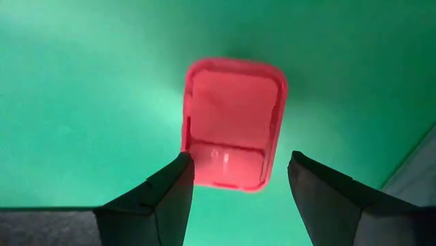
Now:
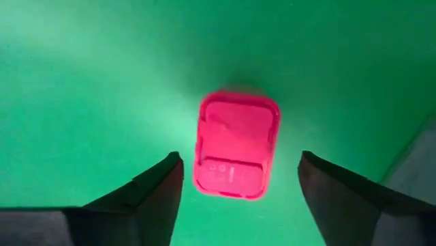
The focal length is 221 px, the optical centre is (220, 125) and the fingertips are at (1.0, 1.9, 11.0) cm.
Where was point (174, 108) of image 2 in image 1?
[161, 85]
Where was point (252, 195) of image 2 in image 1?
[251, 186]
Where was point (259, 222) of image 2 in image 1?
[259, 216]
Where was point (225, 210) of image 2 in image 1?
[219, 203]
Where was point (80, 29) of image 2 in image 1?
out of view
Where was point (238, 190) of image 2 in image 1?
[235, 181]
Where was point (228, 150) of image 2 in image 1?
[222, 133]
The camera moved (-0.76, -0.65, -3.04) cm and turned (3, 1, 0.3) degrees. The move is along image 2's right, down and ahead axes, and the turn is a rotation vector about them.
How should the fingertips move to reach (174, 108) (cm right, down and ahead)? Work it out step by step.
Same point in image 1: (161, 85)
Lens distortion: small
With the camera's turn undone = (161, 85) rotated by (-3, -1, -0.3) degrees = (157, 97)
Parallax in x = 157 - 174 = -17 px
Pixels from centre = 157 - 220 = -63 px
Depth = (focal length * move right - pixels from centre * move ahead) / parallax = (221 * (-0.76) - (-63) * (-3.04)) / (-17) = (-167.96 - 191.52) / (-17) = -359.48 / (-17) = 21.1 cm
Right of the camera = (x - centre x) * depth / focal length = (174 - 220) * 21.1 / 221 = -4.4 cm
Down from the camera = (y - centre y) * depth / focal length = (108 - 125) * 21.1 / 221 = -1.6 cm
Offset = (right, down, depth) - fingertips = (-4.4, -1.6, 21.1) - (1.0, 1.9, 11.0) = (-5.4, -3.5, 10.1) cm
Between the fingers? no
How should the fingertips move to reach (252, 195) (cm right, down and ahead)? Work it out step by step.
Same point in image 1: (251, 186)
Lens distortion: small
With the camera's turn undone = (251, 186) rotated by (-3, -1, -0.3) degrees = (248, 198)
Parallax in x = 248 - 252 = -4 px, too small to triangulate
Estimated depth ≈ 16.5 cm
Right of the camera = (x - centre x) * depth / focal length = (252 - 220) * 16.5 / 221 = 2.4 cm
Down from the camera = (y - centre y) * depth / focal length = (195 - 125) * 16.5 / 221 = 5.2 cm
Offset = (right, down, depth) - fingertips = (2.4, 5.2, 16.5) - (1.0, 1.9, 11.0) = (1.4, 3.3, 5.5) cm
Between the fingers? no
